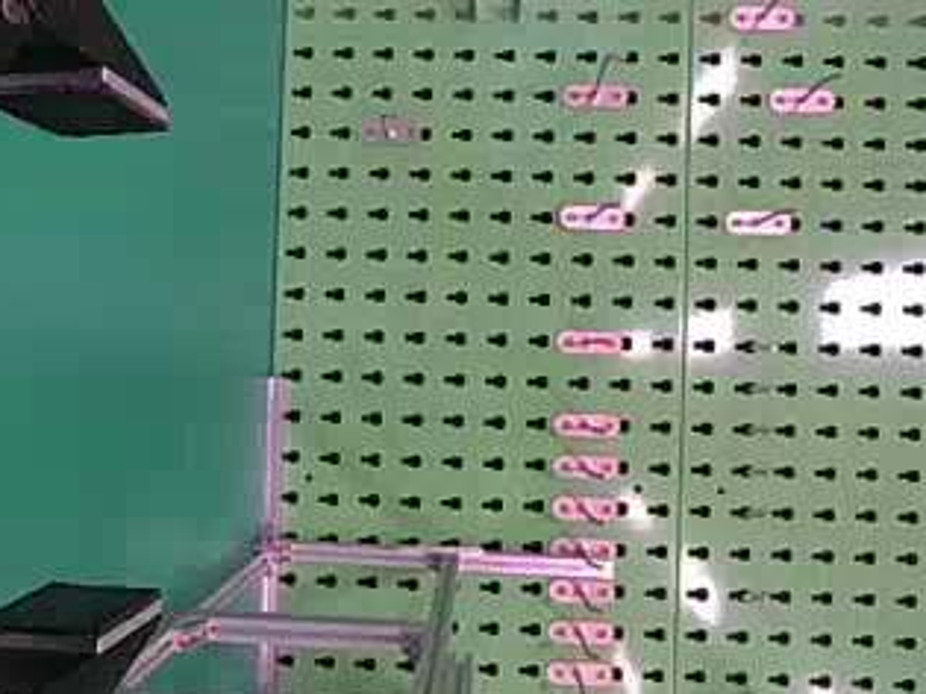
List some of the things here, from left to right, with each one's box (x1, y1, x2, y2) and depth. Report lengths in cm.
small metal bracket: [362, 115, 423, 147]; 77.6 cm
pink pegboard hook: [547, 662, 617, 688]; 76.0 cm
pink pegboard hook: [547, 620, 614, 647]; 76.0 cm
pink pegboard hook: [550, 579, 617, 612]; 76.2 cm
pink pegboard hook: [550, 538, 617, 565]; 76.0 cm
pink pegboard hook: [553, 412, 623, 438]; 76.5 cm
pink pegboard hook: [553, 456, 620, 479]; 76.4 cm
pink pegboard hook: [553, 494, 623, 523]; 76.3 cm
pink pegboard hook: [556, 329, 626, 356]; 76.6 cm
pink pegboard hook: [559, 203, 632, 232]; 76.5 cm
pink pegboard hook: [561, 82, 632, 109]; 77.1 cm
pink pegboard hook: [723, 209, 797, 235]; 76.1 cm

